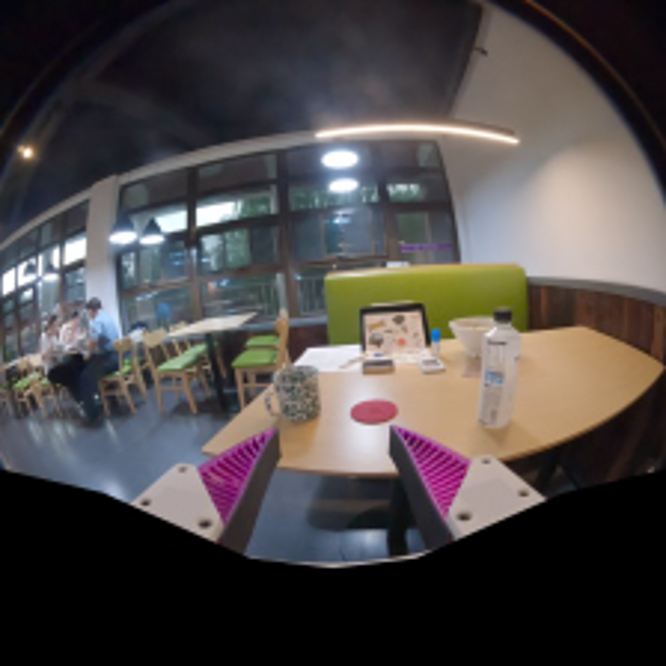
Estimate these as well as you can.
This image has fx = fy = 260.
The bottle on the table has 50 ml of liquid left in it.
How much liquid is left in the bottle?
50 ml

what depth is the cup at pixel column 295, row 390 at
Reply in plain English.
Along the camera's viewing axis, the cup at pixel column 295, row 390 is 0.47 meters out.

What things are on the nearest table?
Mug, red disc, bottle, bowl, paper, sticker-covered tablet or laptop, some small items

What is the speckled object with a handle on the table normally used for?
Drinking hot or cold drinks

distance camera the spot at pixel column 337, row 156
Reply in plain English.
Along the camera's viewing axis, the spot at pixel column 337, row 156 is 1.83 meters out.

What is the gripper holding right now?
The gripper is open and isn't holding anything.

